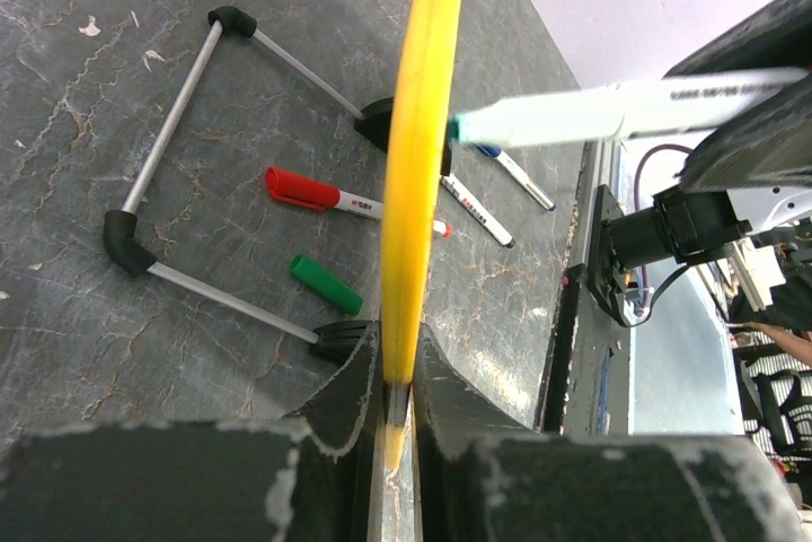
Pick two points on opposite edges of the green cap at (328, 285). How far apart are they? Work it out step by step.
Real span ~ 4.5 cm
Edge pixels: (292, 260), (360, 309)
Apparent span = sqrt((360 - 292)**2 + (309 - 260)**2) = 84 px
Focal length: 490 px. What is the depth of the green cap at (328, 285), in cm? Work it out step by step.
Distance from the camera = focal length * real span / apparent span = 490 * 4.5 / 84 = 26.2 cm
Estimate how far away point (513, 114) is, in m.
0.079
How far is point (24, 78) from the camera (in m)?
0.178
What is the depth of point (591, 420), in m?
0.436
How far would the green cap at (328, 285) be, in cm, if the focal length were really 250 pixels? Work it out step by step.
Distance from the camera = focal length * real span / apparent span = 250 * 4.5 / 84 = 13.4 cm
